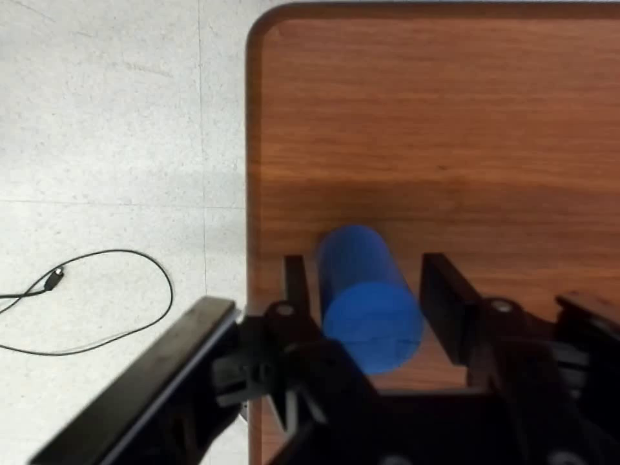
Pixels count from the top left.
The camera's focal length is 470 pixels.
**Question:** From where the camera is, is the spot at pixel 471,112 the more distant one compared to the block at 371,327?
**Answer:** yes

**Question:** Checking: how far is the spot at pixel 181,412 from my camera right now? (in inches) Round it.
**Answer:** 4 inches

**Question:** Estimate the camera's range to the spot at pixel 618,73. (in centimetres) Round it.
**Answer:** 18 centimetres

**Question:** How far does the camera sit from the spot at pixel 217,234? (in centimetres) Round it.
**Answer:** 100 centimetres

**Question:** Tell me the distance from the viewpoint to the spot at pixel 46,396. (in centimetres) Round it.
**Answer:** 114 centimetres

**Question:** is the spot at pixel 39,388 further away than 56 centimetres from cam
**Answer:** yes

